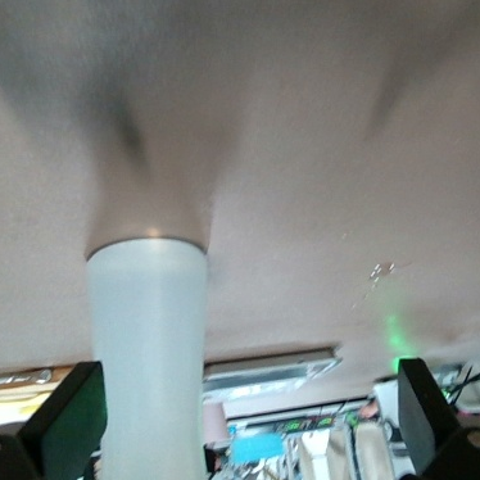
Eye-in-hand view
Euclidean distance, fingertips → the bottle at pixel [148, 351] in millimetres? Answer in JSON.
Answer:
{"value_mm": 109}
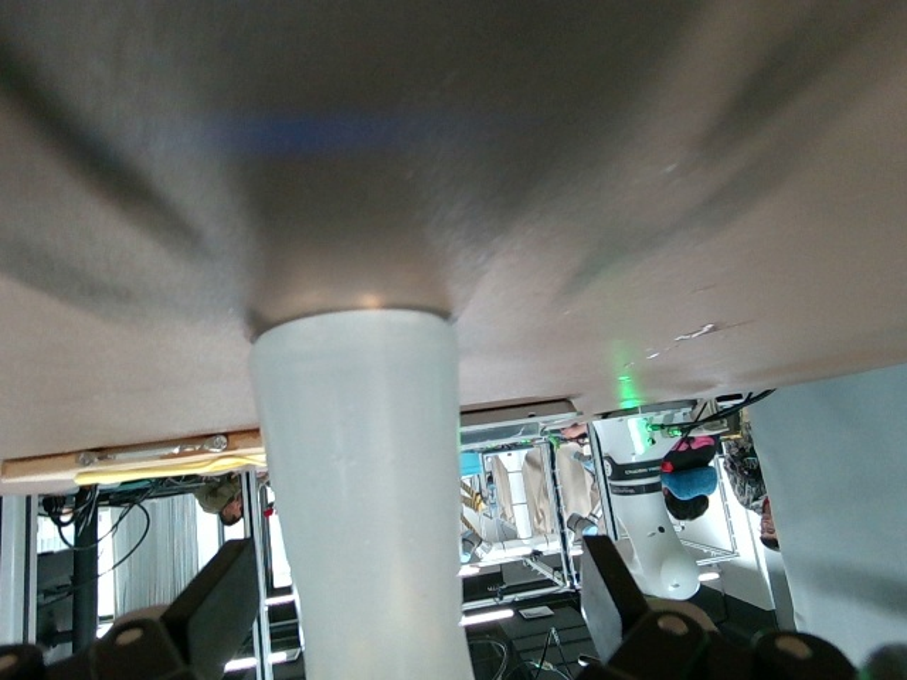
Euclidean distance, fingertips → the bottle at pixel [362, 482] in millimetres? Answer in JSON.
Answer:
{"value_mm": 26}
